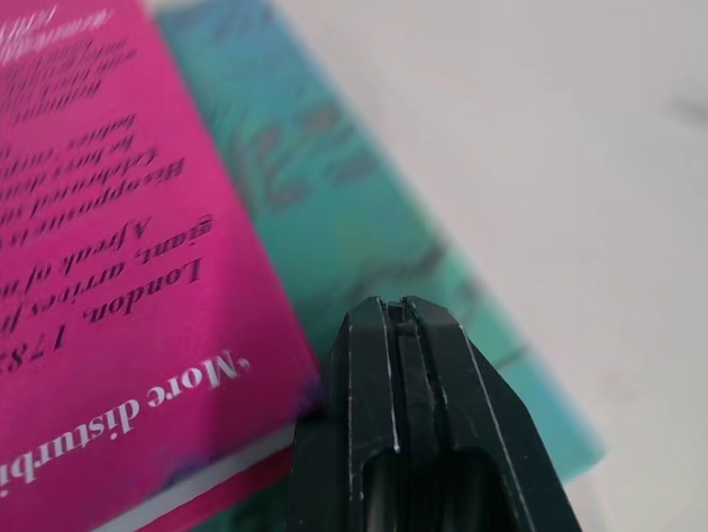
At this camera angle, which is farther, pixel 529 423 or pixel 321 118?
pixel 321 118

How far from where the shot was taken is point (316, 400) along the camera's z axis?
74mm

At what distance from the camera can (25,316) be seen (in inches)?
3.70

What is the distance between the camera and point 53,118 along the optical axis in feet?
0.40

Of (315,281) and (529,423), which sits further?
(315,281)

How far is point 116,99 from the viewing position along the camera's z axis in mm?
124

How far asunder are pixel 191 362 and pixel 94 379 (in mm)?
23

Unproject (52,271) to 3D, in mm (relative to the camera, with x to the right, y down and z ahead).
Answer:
(-71, 1, 101)

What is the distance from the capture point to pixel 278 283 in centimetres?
9.2

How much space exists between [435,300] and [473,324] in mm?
11

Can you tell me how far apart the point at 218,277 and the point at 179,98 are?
0.209 ft

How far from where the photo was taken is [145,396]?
7.9 cm

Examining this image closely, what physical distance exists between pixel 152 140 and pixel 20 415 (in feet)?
0.23

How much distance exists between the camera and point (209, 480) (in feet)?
0.25

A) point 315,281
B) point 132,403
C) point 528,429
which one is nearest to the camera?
point 528,429

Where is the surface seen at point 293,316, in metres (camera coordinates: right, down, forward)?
(-0.012, 0.010, 0.088)

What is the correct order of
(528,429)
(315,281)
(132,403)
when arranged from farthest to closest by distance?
1. (315,281)
2. (132,403)
3. (528,429)

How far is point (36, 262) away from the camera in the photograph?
0.334 ft

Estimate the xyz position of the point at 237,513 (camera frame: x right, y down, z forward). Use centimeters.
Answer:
(-2.1, 4.4, 7.8)

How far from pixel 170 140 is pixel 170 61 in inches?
1.58

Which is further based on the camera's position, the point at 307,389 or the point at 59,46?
the point at 59,46

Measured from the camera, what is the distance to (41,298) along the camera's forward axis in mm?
97

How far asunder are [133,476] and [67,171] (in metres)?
0.08
